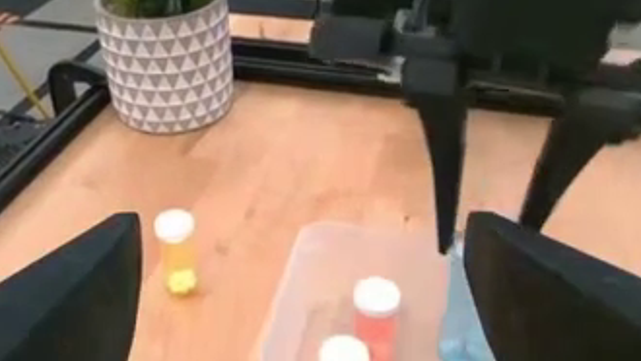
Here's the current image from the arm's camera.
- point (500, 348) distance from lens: 10 cm
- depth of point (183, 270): 45 cm
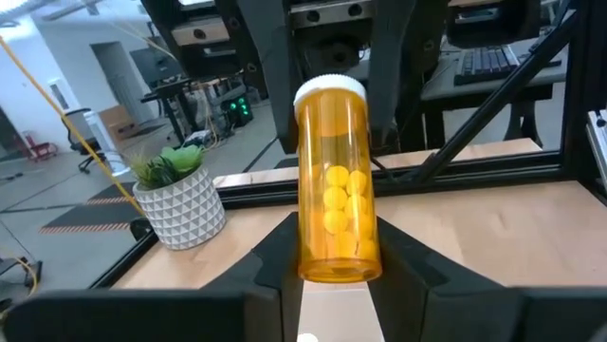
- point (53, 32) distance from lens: 470 cm
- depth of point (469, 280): 6 cm
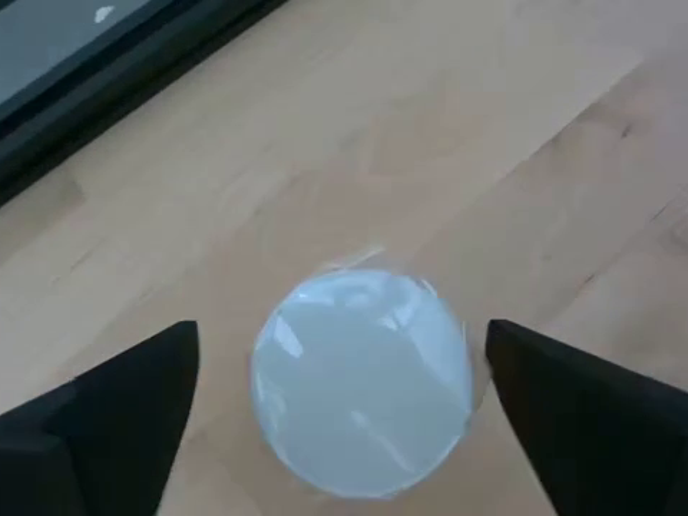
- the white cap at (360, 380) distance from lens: 9 cm
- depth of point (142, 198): 17 cm
